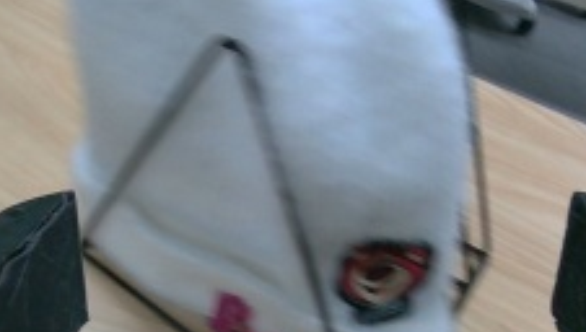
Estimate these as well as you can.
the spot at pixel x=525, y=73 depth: 65.9 in
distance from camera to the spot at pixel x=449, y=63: 7.0 in
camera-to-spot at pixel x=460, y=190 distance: 7.9 in
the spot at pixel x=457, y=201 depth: 8.0 in
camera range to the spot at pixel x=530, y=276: 13.8 in
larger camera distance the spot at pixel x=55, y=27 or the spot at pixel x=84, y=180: the spot at pixel x=55, y=27
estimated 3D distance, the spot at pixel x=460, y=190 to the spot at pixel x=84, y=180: 6.8 in
